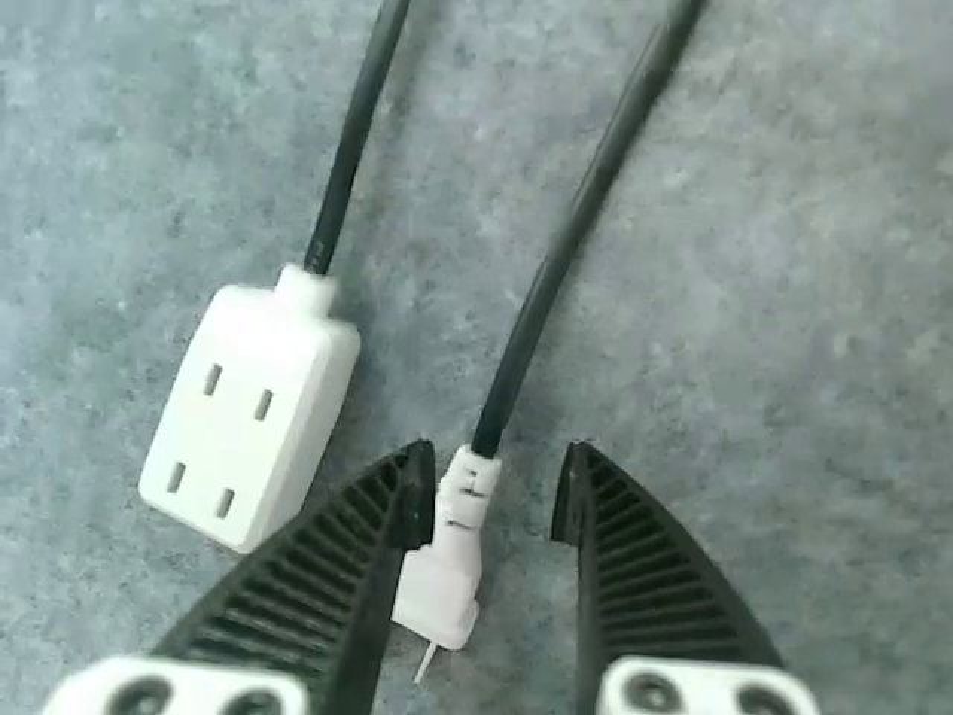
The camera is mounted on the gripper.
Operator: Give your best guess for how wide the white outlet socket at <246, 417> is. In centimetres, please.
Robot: 3
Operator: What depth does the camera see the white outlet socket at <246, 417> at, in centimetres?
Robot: 13
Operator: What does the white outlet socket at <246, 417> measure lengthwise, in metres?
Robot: 0.06
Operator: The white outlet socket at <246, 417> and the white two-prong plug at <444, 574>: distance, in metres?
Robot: 0.05
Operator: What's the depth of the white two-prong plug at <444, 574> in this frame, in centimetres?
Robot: 13
